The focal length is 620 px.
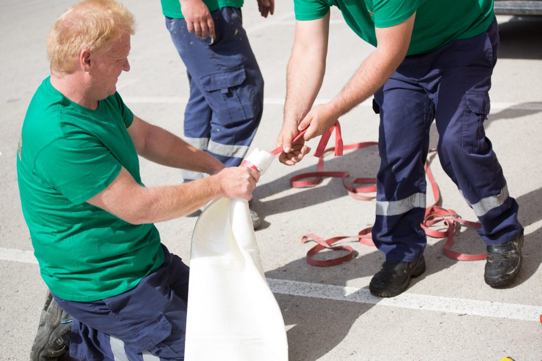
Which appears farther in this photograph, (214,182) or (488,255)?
(488,255)

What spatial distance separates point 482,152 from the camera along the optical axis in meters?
3.05

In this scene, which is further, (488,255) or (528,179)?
(528,179)

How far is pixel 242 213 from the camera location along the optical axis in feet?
8.79

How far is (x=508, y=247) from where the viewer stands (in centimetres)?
325

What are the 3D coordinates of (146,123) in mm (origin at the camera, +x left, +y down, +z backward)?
(601, -278, -3002)

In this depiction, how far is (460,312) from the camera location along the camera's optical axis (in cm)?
305

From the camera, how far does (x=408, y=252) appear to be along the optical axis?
3312mm

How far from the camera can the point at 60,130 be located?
2.29 meters

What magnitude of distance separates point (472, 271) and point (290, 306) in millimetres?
1023

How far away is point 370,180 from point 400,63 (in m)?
1.68

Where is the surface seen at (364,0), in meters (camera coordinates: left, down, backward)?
(-0.44, -0.84, -2.91)

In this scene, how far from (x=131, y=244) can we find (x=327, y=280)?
1274mm

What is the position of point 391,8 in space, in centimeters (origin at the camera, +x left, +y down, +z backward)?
(-52, -73, -265)

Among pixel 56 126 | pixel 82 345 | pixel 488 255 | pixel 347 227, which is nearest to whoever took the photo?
pixel 56 126

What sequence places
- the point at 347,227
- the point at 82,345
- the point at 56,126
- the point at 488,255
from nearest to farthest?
the point at 56,126 → the point at 82,345 → the point at 488,255 → the point at 347,227

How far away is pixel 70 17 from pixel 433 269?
2292 millimetres

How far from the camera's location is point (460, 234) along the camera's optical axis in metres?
3.77

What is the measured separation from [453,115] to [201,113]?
1.95m

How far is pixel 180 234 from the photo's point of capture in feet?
13.6

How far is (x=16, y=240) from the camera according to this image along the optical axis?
13.7 ft

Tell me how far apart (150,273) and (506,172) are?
9.35 feet

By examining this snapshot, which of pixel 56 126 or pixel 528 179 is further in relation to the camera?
pixel 528 179
